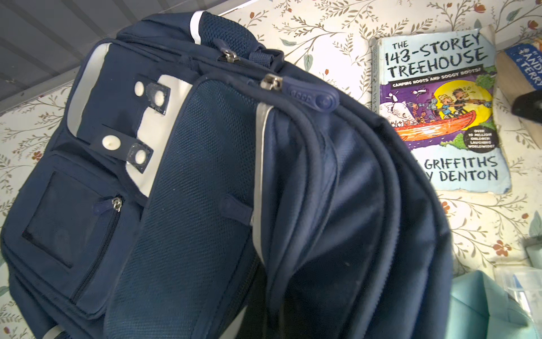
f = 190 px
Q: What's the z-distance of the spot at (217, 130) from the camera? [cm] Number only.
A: 11.5
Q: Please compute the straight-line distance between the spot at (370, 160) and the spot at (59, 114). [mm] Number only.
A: 443
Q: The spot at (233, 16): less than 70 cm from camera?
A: yes
